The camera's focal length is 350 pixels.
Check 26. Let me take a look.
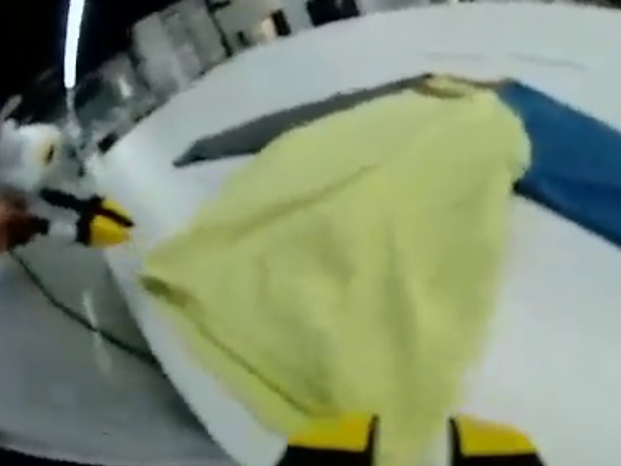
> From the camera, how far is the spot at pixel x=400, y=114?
37.5 centimeters
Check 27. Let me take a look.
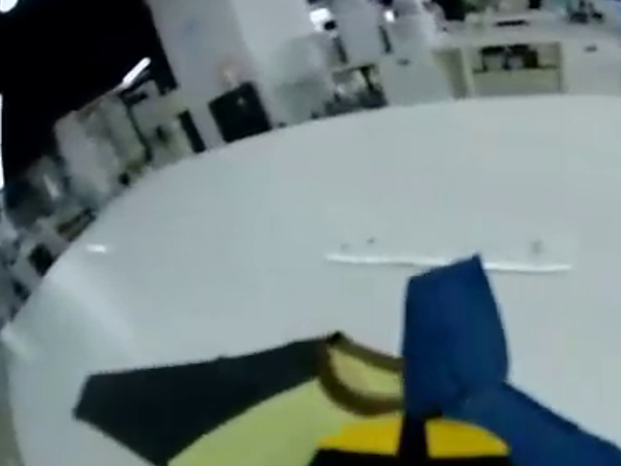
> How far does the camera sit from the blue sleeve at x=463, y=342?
11.3 centimeters
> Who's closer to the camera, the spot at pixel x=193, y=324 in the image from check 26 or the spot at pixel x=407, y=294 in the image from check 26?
The spot at pixel x=407, y=294 in the image from check 26
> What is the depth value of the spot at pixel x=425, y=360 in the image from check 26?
16.5 centimeters
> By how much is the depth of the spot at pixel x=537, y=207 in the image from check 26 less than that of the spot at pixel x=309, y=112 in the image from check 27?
278.8 centimeters
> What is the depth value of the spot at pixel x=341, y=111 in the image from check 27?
270.5 centimeters
